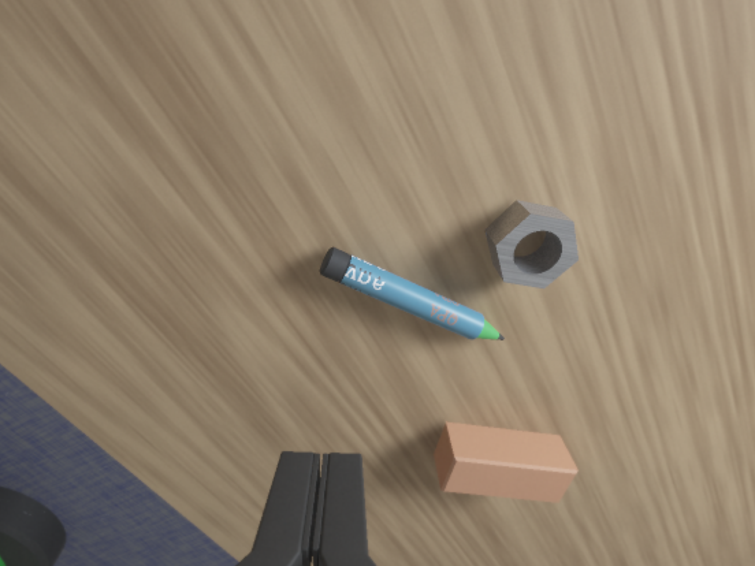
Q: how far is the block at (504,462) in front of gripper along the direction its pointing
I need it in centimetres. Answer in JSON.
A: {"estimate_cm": 6.9}
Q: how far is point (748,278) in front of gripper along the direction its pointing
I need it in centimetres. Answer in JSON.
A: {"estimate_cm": 9.7}
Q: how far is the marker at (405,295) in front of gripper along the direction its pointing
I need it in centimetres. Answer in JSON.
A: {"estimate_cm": 7.8}
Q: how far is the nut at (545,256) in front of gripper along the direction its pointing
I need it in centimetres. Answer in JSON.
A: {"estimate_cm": 8.6}
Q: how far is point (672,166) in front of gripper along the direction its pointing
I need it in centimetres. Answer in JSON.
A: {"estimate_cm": 9.6}
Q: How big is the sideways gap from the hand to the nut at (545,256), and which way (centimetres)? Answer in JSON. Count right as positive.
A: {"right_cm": 9.2}
